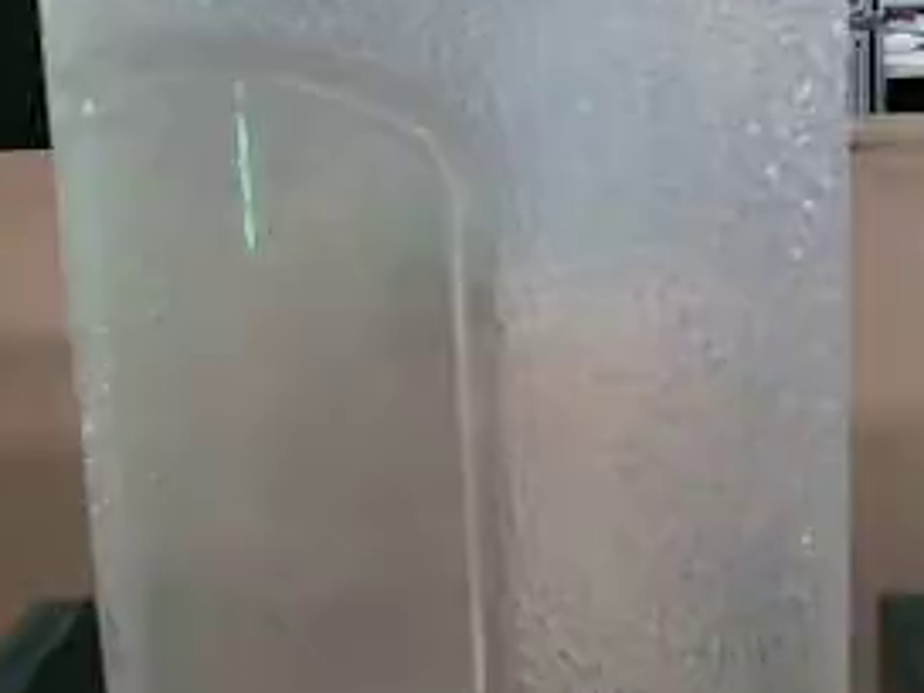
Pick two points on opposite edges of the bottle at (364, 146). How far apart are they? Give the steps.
True span ≈ 7.9 cm
Edge pixels: (56, 146), (847, 146)
Apparent span = 847 - 56 = 791 px
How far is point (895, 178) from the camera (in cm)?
106.0
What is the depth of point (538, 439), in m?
0.124
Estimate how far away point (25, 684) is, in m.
0.120
